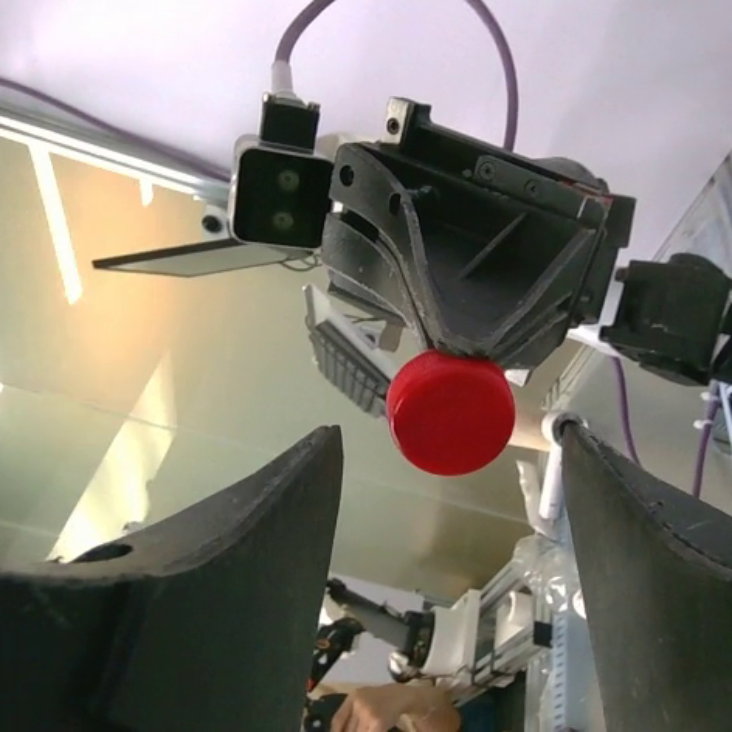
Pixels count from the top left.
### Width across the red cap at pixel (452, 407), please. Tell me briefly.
roughly 3.3 centimetres

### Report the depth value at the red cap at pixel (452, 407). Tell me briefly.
Roughly 15.4 centimetres from the viewpoint.

